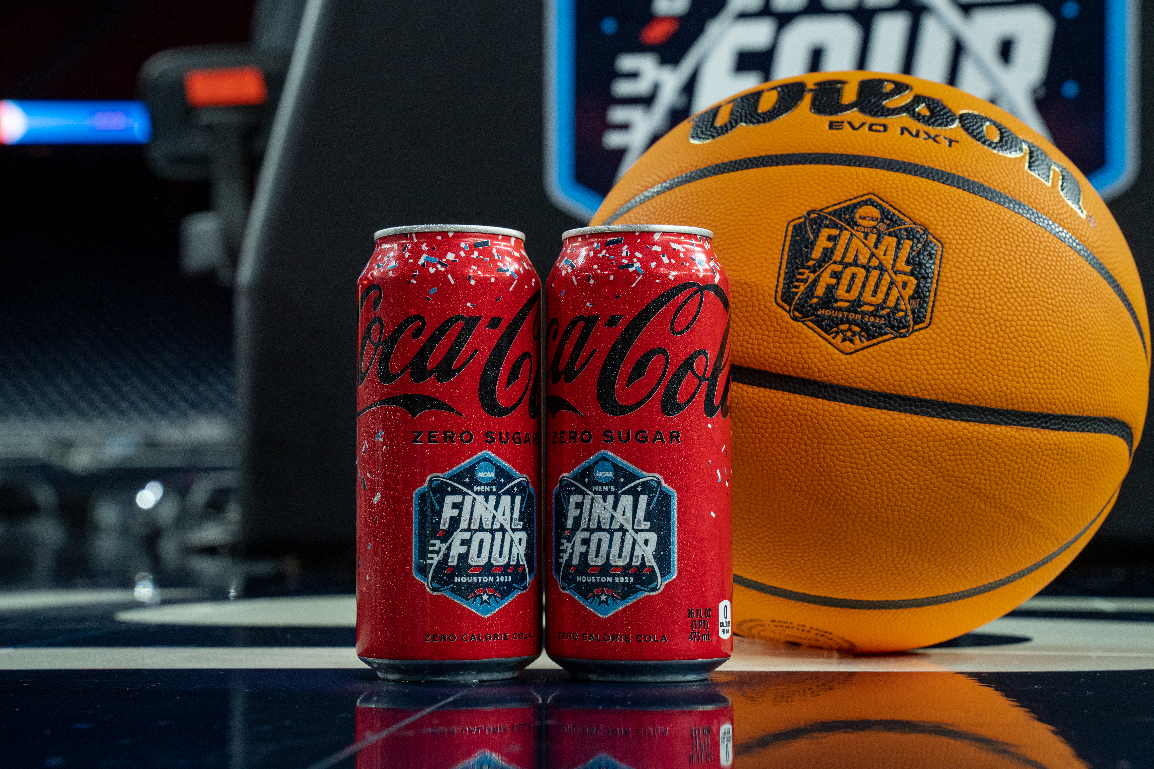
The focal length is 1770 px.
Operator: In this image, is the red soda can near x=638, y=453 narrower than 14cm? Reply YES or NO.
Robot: YES
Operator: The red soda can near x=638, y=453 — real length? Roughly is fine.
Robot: About 16cm
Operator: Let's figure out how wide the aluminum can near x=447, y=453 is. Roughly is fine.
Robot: About 6cm
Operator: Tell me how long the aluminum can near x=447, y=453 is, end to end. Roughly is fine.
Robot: About 16cm
